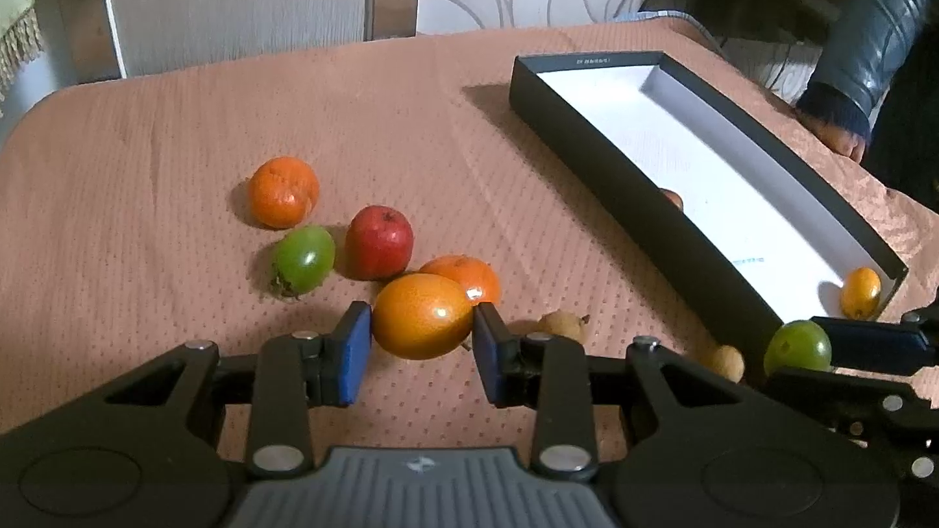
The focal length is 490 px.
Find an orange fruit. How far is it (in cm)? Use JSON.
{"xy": [422, 313], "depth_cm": 14.6}
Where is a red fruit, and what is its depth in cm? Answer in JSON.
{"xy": [378, 242], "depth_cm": 22.3}
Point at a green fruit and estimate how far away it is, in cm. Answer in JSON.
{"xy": [302, 257], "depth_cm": 21.5}
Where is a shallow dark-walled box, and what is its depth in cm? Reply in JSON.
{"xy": [760, 248], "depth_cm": 27.3}
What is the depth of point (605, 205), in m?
0.292
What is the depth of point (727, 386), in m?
0.072
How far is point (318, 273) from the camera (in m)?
0.220
